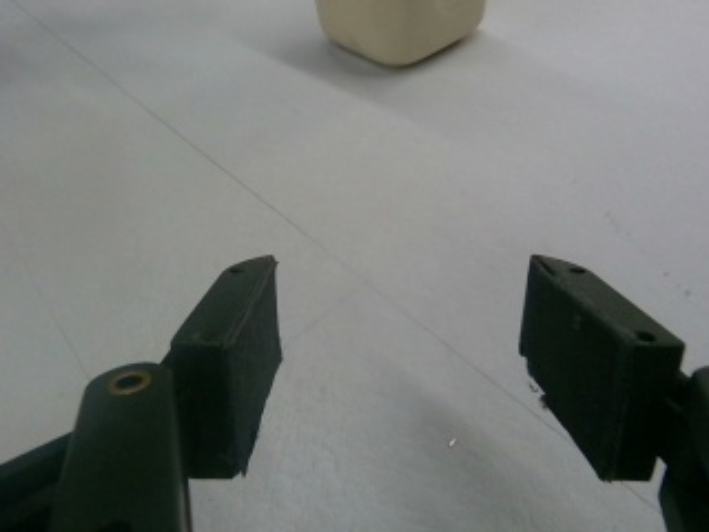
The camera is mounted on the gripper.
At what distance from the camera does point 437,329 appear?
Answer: I'd estimate 6.3 inches.
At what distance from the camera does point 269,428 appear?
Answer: I'd estimate 5.6 inches.
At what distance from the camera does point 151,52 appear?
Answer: I'd estimate 12.7 inches.
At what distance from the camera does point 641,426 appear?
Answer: I'd estimate 2.8 inches.
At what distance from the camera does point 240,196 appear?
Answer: I'd estimate 8.4 inches.
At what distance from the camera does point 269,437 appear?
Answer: I'd estimate 5.6 inches.
